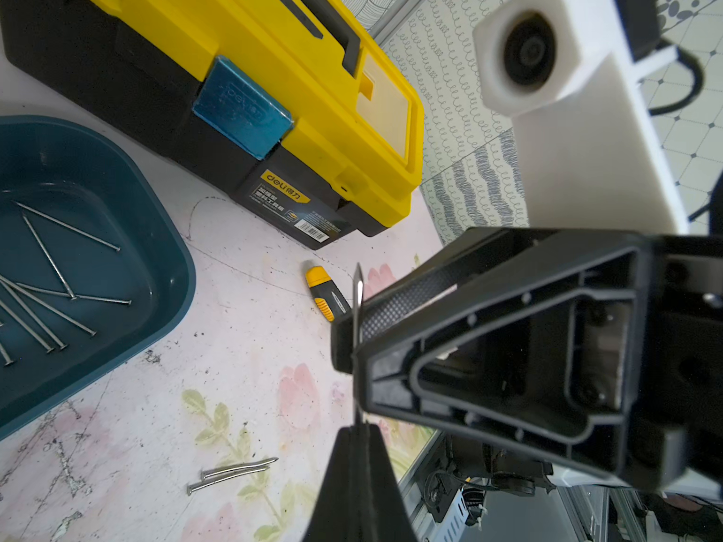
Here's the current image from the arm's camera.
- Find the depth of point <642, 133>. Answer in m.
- 0.095 m
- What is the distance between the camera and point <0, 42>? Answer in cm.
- 25.6 cm
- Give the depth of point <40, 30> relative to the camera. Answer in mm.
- 223 mm
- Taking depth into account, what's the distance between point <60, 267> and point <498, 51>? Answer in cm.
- 32.1 cm
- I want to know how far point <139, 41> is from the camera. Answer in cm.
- 21.2 cm
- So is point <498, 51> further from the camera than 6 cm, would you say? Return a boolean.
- true
